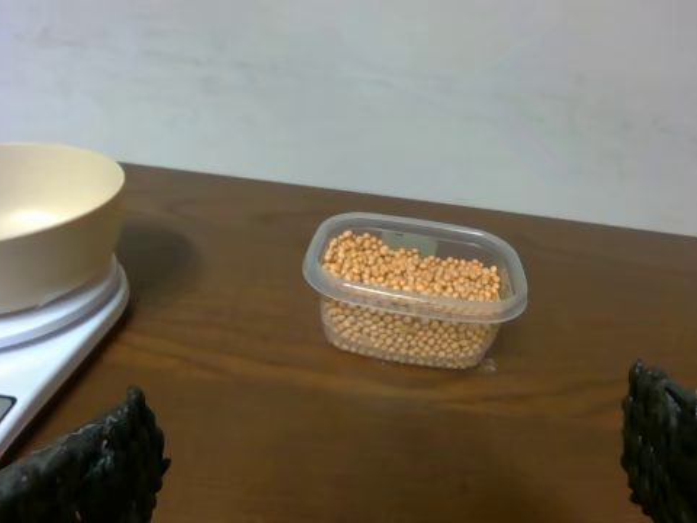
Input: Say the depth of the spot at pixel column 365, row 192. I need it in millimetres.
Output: 614 millimetres
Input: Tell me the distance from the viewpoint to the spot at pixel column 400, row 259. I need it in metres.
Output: 0.378 metres
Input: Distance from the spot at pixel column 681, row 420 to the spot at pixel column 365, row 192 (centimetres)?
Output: 55.6 centimetres
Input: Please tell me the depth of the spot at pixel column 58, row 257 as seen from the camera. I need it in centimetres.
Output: 29.7 centimetres
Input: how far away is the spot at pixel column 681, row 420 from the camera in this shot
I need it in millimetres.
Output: 72 millimetres
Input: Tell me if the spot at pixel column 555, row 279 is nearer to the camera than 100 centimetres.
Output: Yes
